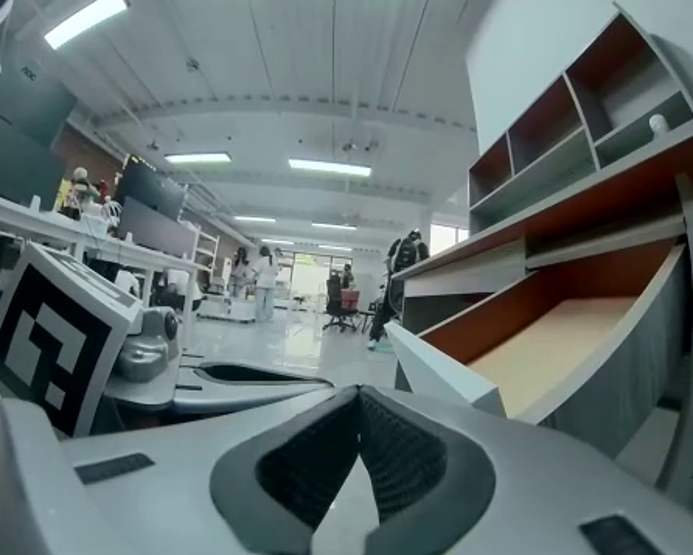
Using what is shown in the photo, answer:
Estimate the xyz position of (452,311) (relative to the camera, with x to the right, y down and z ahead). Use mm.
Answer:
(422, 138, 869)

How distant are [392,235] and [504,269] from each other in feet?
16.417

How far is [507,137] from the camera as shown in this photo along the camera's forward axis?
67.2 cm

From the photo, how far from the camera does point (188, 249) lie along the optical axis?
1.795 meters

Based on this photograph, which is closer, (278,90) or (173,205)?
(173,205)

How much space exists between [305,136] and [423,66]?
207.5 centimetres

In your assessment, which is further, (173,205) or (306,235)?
(306,235)

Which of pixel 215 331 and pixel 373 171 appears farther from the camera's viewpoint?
pixel 373 171

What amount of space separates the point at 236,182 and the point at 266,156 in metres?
1.127

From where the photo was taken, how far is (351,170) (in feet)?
11.368

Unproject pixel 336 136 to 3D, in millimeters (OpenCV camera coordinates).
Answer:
(-177, -2161, 3251)

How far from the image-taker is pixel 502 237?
0.294 m

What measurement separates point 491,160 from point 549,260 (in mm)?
890

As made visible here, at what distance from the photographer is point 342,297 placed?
16.641 feet

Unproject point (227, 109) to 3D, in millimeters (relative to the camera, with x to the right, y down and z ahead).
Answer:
(-1622, -2226, 2561)

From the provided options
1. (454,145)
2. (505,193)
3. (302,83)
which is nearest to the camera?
(505,193)

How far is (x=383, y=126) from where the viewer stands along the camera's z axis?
266.4 centimetres

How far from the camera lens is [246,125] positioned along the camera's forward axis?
10.232 feet

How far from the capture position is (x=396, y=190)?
15.414 ft

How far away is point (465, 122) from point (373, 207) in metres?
2.809

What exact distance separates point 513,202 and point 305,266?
4.570 meters

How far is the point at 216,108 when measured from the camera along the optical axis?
100.74 inches

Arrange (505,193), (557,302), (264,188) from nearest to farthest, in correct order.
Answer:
(557,302), (505,193), (264,188)
